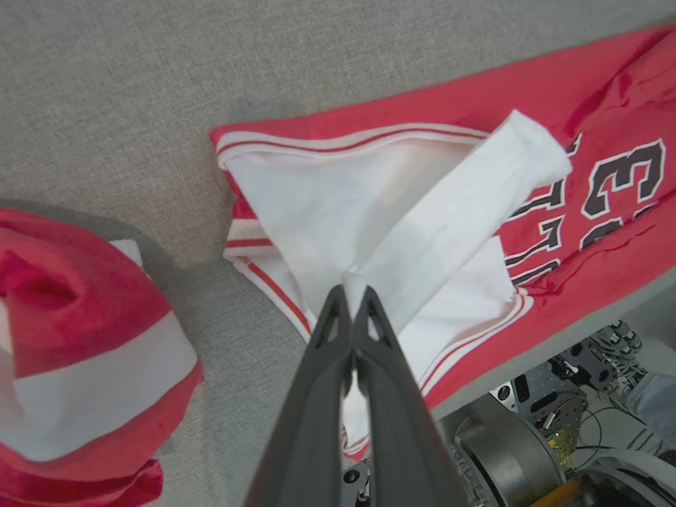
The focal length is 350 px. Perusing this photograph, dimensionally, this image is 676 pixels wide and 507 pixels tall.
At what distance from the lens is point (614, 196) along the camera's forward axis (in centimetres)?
22.9

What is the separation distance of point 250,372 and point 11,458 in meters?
0.108

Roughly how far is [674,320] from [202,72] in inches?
42.96

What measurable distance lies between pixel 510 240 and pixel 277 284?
5.86 inches

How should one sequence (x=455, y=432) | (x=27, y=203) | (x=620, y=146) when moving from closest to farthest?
(x=27, y=203) < (x=620, y=146) < (x=455, y=432)

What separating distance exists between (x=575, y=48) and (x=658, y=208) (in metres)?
0.140

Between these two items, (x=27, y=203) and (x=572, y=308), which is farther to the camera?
(x=572, y=308)

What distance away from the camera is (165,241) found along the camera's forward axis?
0.559 feet

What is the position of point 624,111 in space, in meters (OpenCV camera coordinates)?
(0.187, -0.093, 0.209)

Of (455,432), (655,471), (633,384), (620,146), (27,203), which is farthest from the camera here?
(633,384)

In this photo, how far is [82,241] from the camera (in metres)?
0.138

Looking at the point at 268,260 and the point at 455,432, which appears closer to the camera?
the point at 268,260

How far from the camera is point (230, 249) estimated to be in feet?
0.570

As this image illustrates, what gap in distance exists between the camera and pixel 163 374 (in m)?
0.150

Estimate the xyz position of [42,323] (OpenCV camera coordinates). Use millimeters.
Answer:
(-96, 23, 113)

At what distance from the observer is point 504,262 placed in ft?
0.694

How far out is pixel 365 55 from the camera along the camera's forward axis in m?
0.178

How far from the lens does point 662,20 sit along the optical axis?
0.231 m

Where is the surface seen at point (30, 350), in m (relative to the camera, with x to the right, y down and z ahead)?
(-0.096, 0.030, 0.109)

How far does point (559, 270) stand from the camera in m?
0.232

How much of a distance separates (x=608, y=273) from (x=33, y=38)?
0.356 metres

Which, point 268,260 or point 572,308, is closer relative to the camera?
point 268,260

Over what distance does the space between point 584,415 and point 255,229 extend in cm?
86.0
